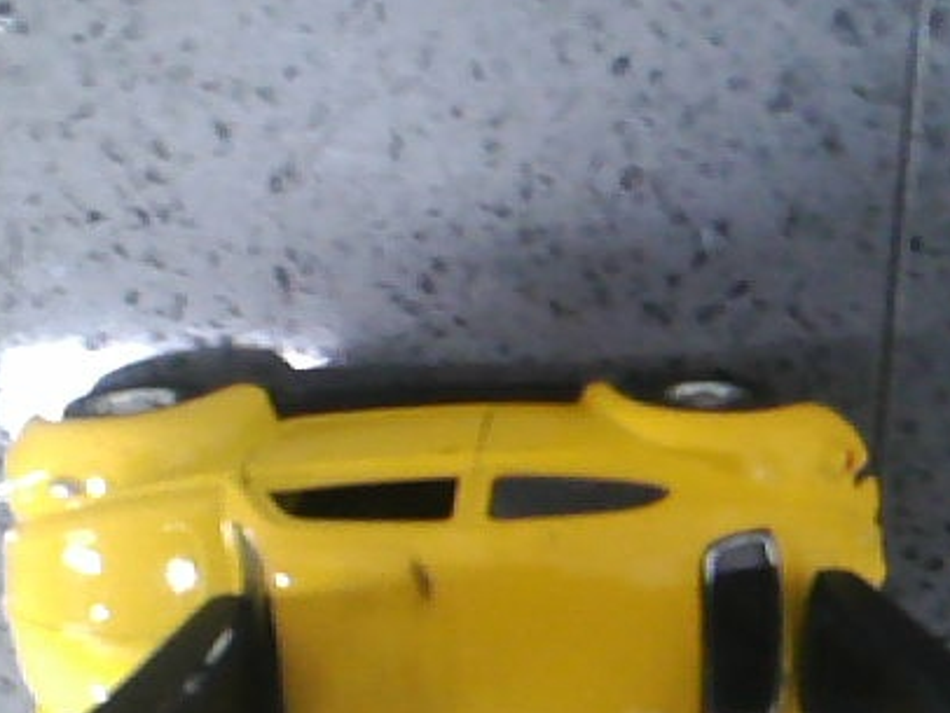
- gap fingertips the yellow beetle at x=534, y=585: 0.011 m
